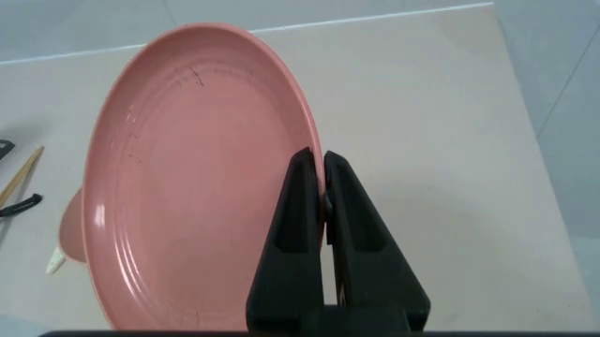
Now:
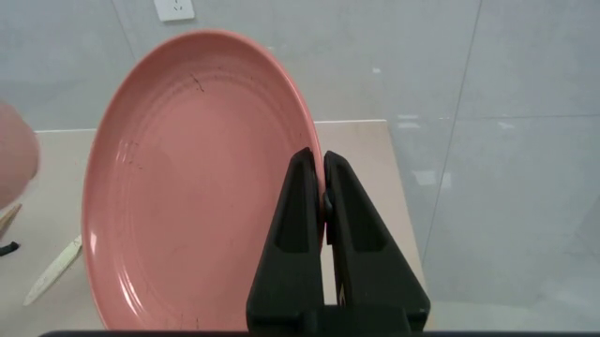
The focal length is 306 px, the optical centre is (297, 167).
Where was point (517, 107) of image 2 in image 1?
out of view
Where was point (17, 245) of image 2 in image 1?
[40, 198]
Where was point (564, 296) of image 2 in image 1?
out of view
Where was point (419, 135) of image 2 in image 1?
[544, 19]
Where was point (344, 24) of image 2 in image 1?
out of view
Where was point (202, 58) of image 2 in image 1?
moved
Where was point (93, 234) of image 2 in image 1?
moved
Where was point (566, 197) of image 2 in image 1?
out of view
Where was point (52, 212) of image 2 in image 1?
[72, 157]
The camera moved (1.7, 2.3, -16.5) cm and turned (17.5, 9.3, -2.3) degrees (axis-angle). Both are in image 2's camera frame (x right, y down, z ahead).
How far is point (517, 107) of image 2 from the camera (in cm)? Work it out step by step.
In image 1: out of view, so can't triangulate
Estimated depth ≈ 69.9 cm
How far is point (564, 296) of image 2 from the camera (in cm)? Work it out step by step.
In image 1: out of view, so can't triangulate
Estimated depth ≈ 109.6 cm
